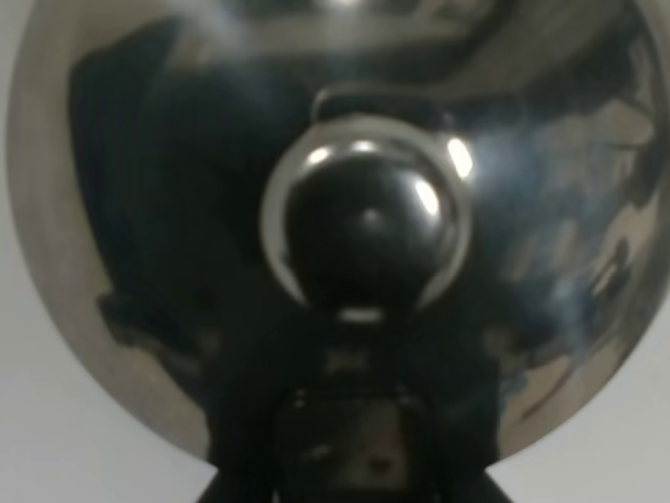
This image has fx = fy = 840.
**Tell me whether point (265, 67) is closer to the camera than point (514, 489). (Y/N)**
Y

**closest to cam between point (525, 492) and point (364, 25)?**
Point (364, 25)

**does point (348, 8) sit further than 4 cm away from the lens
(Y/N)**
Y

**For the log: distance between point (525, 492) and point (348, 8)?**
27.6 cm

